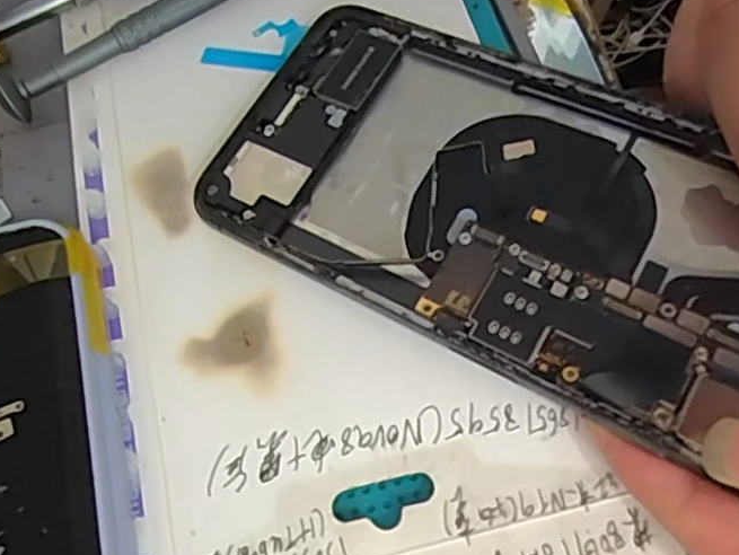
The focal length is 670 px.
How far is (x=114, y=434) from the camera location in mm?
150

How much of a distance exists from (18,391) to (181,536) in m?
0.05

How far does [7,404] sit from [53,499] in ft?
0.08

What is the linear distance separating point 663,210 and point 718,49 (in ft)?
0.12

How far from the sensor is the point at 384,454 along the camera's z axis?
0.15 m

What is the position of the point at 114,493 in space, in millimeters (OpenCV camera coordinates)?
(-57, 49, 146)

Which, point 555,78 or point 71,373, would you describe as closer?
point 71,373

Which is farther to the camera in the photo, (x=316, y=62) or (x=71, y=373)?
(x=316, y=62)

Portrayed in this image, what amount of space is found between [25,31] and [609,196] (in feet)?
0.59

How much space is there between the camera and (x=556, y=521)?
5.63 inches

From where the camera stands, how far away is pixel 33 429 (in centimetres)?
14.6

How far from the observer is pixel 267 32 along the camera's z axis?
0.20m

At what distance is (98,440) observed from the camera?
0.488 ft

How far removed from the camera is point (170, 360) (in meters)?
0.16

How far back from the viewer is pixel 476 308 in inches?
5.93

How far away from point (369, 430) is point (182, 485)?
44 millimetres

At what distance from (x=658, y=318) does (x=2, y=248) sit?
0.15 m

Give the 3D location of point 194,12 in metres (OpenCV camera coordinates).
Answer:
(-0.053, -0.080, 0.201)

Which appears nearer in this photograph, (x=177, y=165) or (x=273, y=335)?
(x=273, y=335)

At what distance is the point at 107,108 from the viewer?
0.19 meters

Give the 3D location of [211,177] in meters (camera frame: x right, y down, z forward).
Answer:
(-0.042, -0.026, 0.175)
